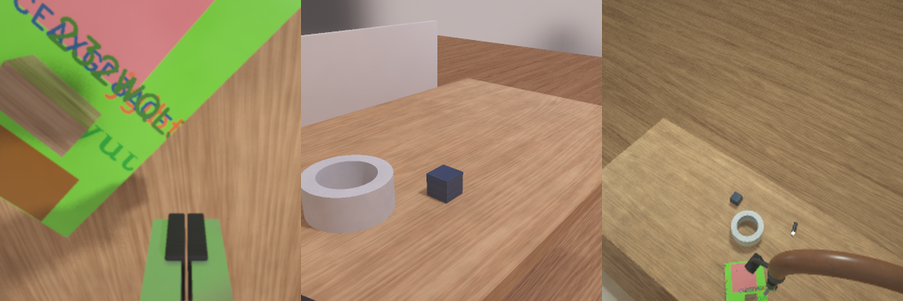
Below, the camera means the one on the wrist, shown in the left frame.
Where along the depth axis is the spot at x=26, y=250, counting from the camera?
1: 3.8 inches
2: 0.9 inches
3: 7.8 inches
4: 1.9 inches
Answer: 3
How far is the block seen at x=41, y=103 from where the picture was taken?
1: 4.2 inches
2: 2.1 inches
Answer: 1
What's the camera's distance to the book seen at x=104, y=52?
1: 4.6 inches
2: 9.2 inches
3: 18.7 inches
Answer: 1
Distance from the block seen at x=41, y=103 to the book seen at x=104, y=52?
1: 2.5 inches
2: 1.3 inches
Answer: 2
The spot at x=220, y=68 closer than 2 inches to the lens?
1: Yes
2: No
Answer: 2
